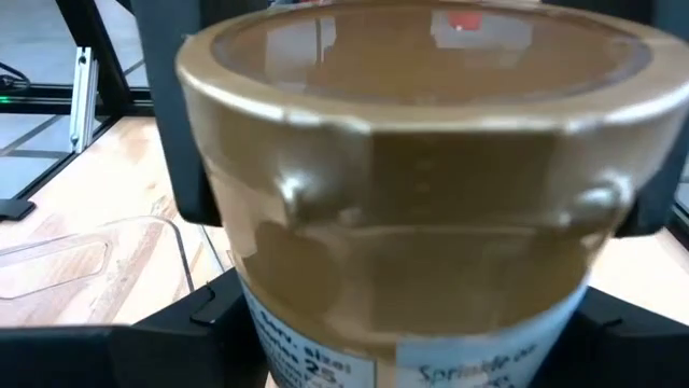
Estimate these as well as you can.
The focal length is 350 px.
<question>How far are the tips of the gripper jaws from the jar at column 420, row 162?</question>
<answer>My estimate: 74 millimetres.</answer>
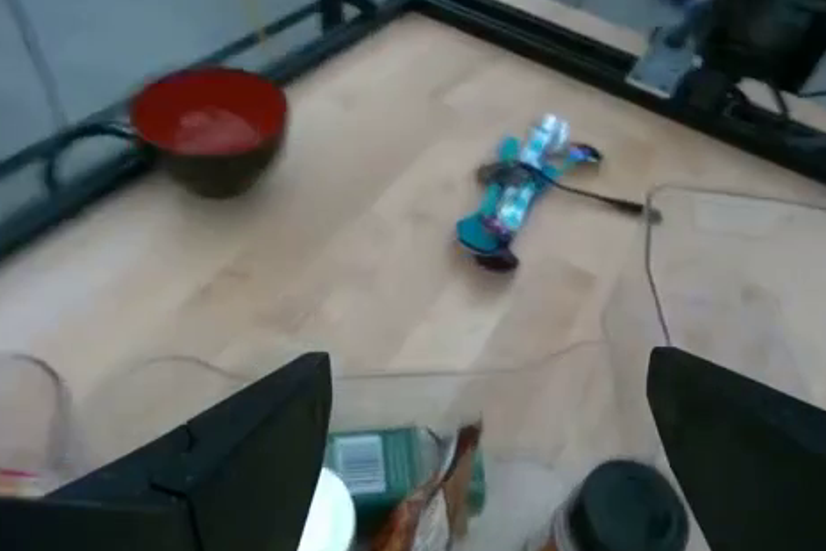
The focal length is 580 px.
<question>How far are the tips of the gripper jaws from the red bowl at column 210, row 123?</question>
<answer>My estimate: 414 millimetres.</answer>
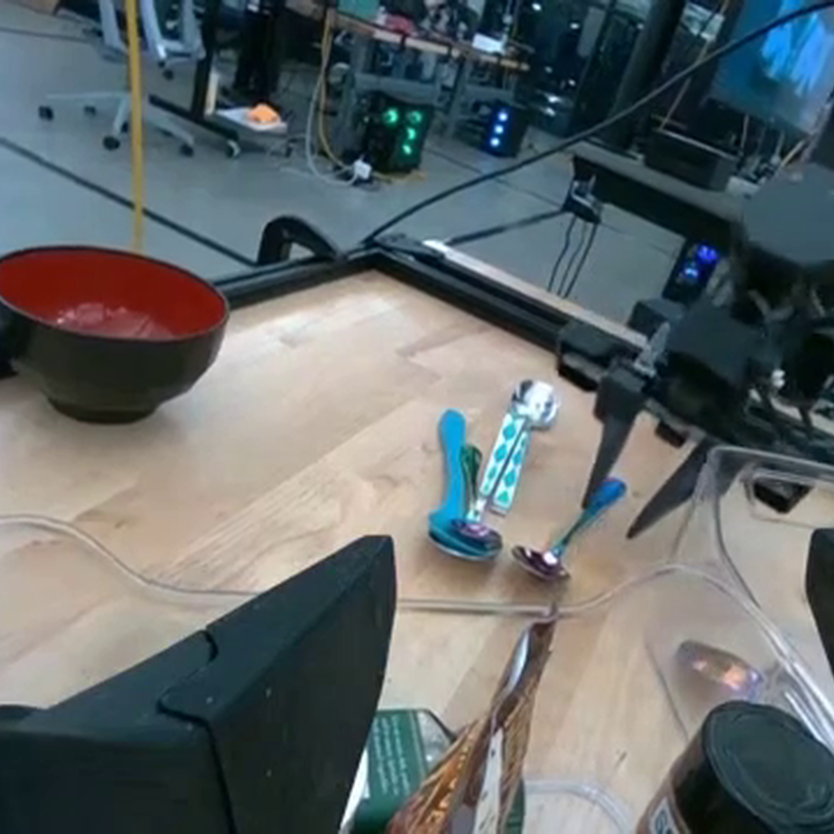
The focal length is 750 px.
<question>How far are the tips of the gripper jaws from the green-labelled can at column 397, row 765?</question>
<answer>My estimate: 159 millimetres.</answer>
